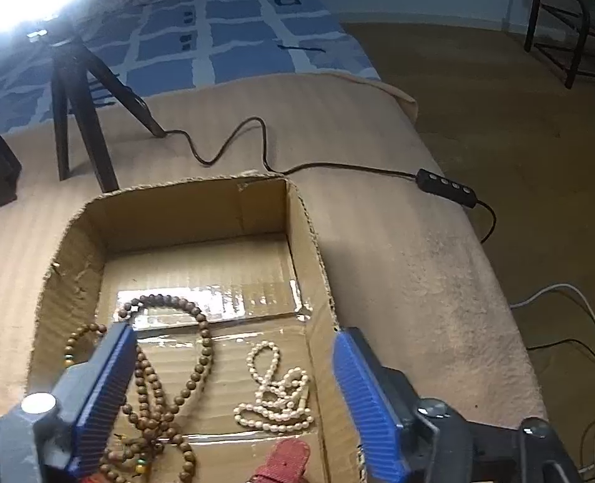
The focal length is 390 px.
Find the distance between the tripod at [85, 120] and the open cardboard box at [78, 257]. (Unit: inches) approx 5.1 inches
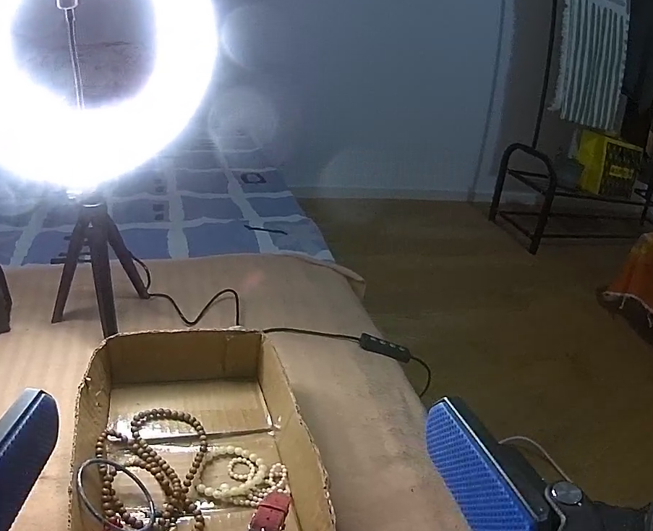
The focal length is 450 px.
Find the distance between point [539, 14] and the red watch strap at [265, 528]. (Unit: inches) approx 93.9 inches
